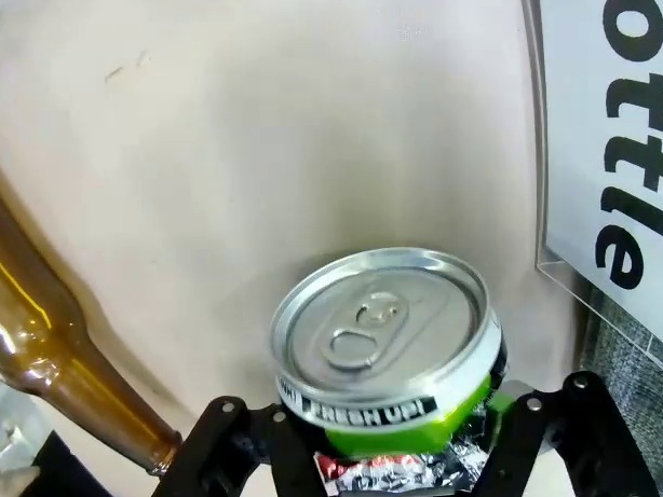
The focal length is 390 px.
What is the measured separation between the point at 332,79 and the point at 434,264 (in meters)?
0.06

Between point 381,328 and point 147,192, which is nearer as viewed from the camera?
point 381,328

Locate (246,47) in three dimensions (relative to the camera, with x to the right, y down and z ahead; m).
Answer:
(-0.025, -0.060, 0.105)

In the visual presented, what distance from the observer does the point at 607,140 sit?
79mm

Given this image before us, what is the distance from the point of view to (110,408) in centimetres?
13.7

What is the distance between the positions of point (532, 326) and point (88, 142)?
18.4 cm

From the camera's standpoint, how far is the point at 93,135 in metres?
0.12

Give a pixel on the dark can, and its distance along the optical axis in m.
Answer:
[387,350], 0.099 m

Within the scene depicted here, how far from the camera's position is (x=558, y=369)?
0.15 meters

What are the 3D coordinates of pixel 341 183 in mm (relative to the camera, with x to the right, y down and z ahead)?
(3, -20, 122)

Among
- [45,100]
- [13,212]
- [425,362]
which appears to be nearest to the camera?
[425,362]

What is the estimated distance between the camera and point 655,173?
6.5cm

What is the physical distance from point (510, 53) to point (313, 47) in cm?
5.9

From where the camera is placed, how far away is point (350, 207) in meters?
0.12

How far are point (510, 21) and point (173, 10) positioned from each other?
0.339ft

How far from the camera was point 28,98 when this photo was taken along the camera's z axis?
114 millimetres

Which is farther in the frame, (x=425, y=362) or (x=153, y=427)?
(x=153, y=427)

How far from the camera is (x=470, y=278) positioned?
11.0 centimetres
